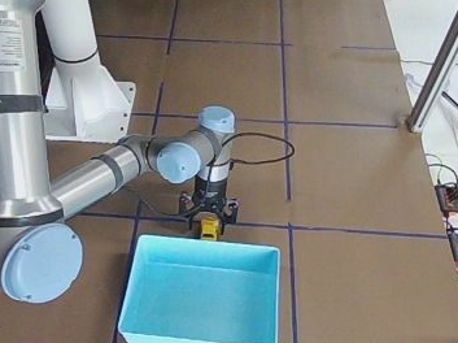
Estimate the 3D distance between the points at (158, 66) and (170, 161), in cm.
83.4
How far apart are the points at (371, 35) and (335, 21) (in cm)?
14.9
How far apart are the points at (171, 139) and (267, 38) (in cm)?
96.2
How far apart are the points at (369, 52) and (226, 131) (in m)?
0.957
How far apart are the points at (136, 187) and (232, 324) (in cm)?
47.3
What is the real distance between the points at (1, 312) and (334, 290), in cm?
77.4
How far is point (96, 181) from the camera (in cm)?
90.9
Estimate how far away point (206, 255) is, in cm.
114.1
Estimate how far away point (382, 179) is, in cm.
133.2
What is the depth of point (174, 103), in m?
1.512
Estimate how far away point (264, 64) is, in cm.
163.2
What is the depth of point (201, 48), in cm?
169.2
